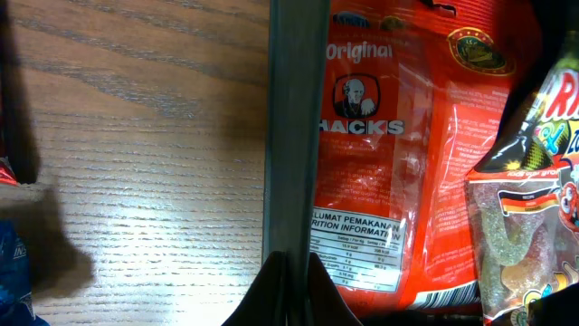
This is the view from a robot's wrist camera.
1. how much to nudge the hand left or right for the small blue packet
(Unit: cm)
10.6 cm left
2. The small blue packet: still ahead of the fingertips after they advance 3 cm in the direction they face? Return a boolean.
false
